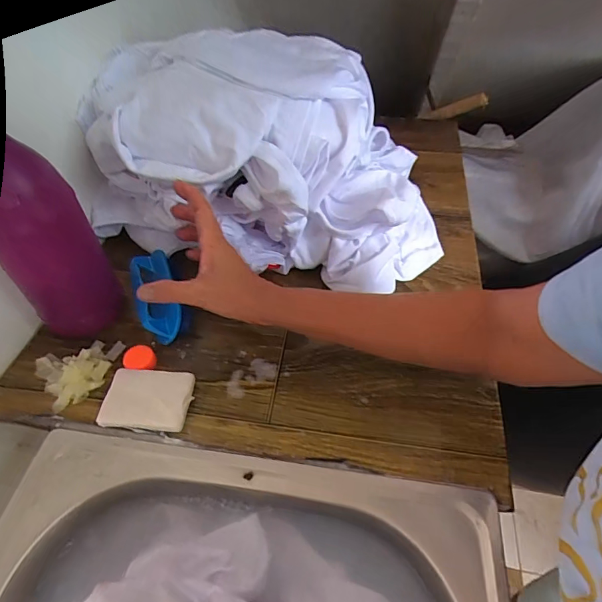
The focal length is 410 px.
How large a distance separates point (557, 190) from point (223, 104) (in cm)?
90.8

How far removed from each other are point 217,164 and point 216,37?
0.555 feet

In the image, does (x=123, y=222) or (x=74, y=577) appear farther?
(x=123, y=222)

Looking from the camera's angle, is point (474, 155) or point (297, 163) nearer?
point (297, 163)

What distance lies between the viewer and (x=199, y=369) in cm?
43.4

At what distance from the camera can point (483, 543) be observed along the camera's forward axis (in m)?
0.326

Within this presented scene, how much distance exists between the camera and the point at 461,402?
1.345 ft

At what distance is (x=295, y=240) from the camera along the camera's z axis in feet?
1.609

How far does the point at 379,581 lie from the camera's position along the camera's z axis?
34.8cm

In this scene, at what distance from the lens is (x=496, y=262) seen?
3.392ft

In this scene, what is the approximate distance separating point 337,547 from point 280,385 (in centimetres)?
15.3

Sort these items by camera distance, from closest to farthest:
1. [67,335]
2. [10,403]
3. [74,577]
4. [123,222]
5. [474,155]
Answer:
1. [74,577]
2. [10,403]
3. [67,335]
4. [123,222]
5. [474,155]

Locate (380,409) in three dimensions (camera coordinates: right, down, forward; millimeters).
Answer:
(78, 106, 406)

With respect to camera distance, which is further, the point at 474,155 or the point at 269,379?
the point at 474,155

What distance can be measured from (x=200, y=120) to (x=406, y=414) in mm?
352

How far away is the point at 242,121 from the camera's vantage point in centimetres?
40.2

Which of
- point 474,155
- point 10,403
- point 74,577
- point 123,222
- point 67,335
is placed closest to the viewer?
point 74,577

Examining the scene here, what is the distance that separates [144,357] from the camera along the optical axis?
43.2 centimetres

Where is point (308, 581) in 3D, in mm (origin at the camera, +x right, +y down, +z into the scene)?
(7, 240, 354)

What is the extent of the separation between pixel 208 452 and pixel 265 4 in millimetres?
913

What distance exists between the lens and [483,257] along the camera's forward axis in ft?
3.421

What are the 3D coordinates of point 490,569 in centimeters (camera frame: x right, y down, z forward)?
(14.4, 20.4, 31.6)

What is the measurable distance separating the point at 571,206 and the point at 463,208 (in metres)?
0.525
